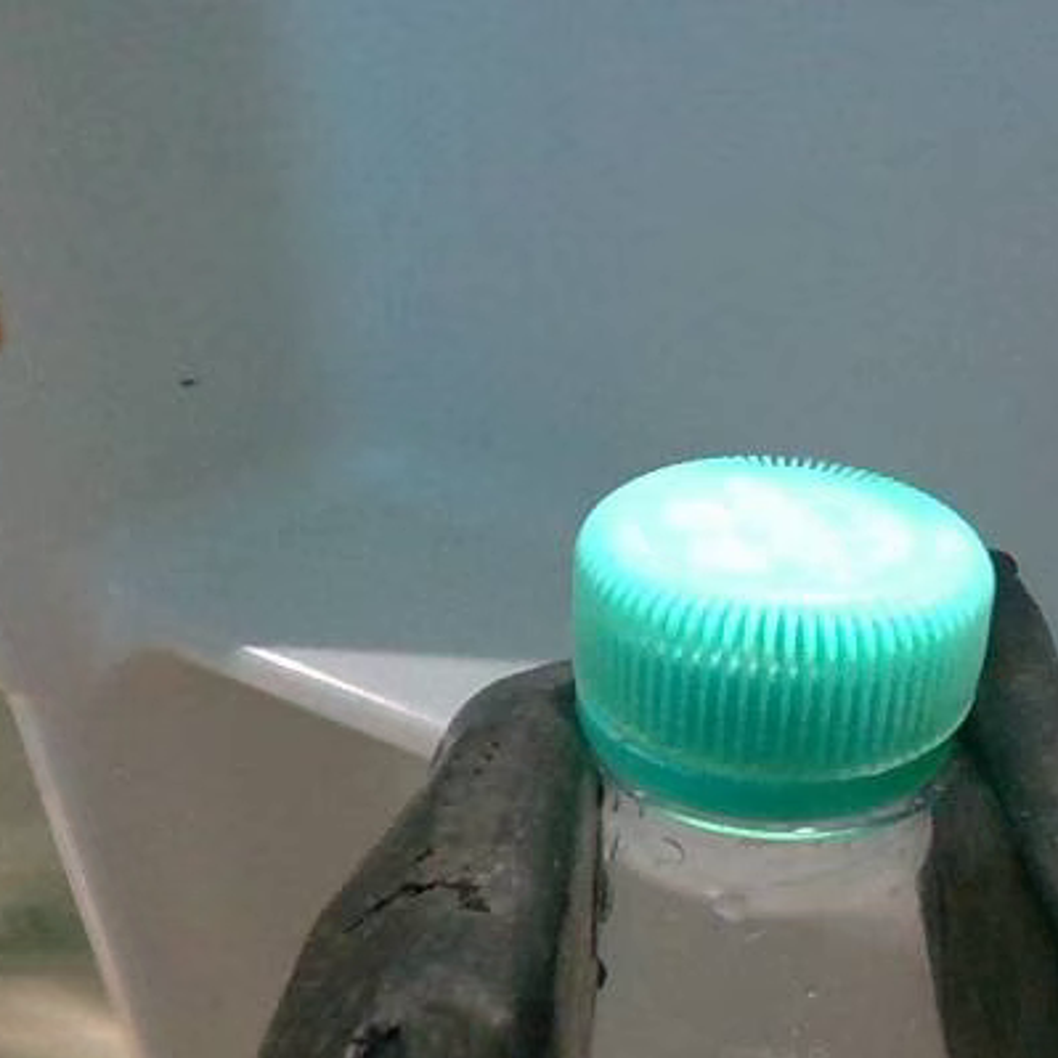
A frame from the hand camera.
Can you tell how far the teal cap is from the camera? 0.069 meters
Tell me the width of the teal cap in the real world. 0.029 meters
